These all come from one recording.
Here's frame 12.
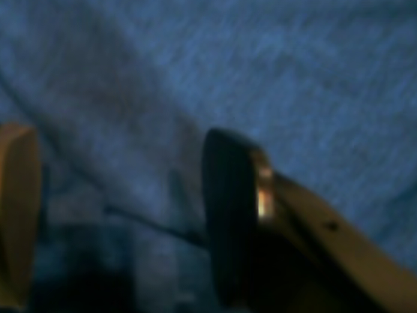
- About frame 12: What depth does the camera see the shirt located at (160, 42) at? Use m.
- 0.154 m
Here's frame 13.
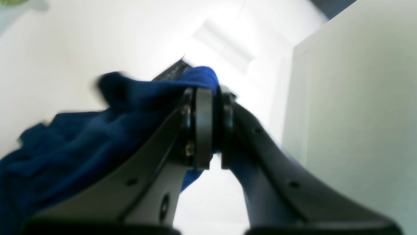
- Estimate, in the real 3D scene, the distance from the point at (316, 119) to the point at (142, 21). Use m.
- 0.600 m
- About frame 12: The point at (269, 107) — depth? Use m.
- 0.164 m
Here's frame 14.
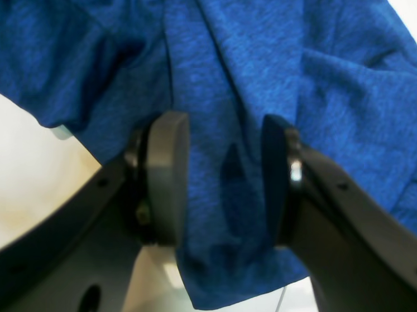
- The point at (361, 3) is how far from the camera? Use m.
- 0.159 m
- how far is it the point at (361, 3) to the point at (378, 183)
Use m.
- 0.095 m
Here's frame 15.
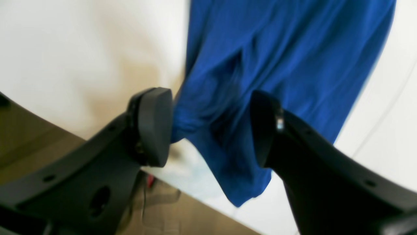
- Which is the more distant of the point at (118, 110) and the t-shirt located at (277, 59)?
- the point at (118, 110)
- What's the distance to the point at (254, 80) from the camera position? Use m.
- 0.144 m
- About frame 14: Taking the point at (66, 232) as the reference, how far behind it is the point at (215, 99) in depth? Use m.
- 0.082 m
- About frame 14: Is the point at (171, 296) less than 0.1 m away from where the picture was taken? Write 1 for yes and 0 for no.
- 0
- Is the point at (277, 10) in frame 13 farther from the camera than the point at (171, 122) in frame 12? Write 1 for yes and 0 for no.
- 1
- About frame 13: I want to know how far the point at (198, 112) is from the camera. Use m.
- 0.097 m
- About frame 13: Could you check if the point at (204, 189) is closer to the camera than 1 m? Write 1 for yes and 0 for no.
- 1
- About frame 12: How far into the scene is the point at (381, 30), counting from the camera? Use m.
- 0.175 m
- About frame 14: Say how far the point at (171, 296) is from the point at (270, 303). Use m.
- 0.060 m
